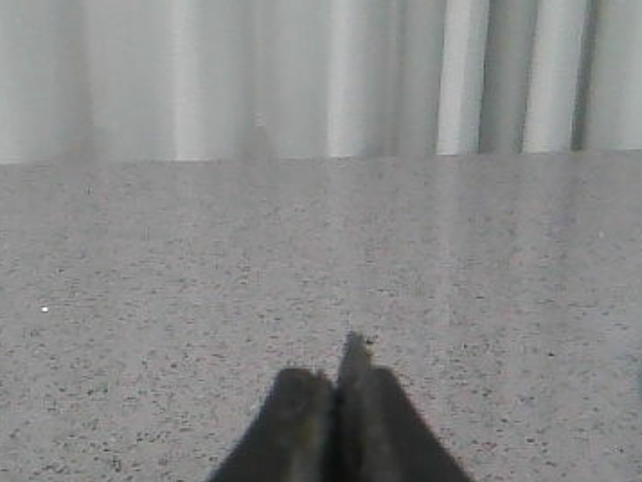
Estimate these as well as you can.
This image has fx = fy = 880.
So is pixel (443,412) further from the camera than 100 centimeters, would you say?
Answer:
No
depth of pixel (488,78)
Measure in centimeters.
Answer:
80.8 centimeters
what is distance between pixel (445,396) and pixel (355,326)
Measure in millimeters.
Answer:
83 millimeters
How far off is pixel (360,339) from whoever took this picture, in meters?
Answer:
0.481 meters
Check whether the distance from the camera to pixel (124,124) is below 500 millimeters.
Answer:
No
